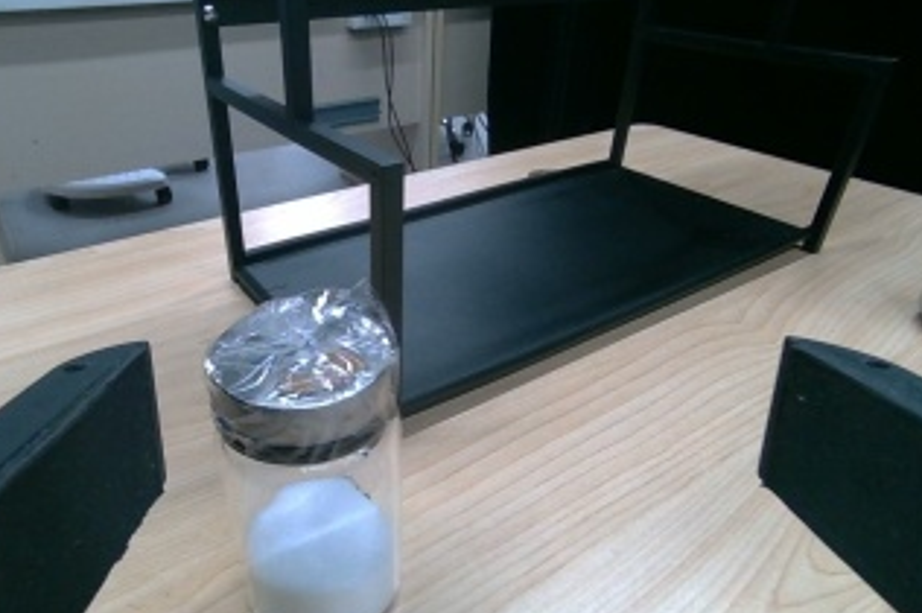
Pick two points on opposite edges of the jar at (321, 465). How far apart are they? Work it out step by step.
True size ≈ 5.8 cm
Endpoints: (225, 481), (398, 454)
Size in the image = √((398 - 225)² + (481 - 454)²) = 175 px
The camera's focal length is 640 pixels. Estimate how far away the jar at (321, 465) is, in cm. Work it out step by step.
Distance from the camera = focal length · true size / size in the image = 640 · 5.8 / 175 = 21.2 cm
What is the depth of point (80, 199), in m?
2.359
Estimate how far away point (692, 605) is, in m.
0.250
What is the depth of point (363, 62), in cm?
178.4
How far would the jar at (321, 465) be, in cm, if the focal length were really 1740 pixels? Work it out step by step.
Distance from the camera = focal length · true size / size in the image = 1740 · 5.8 / 175 = 57.7 cm
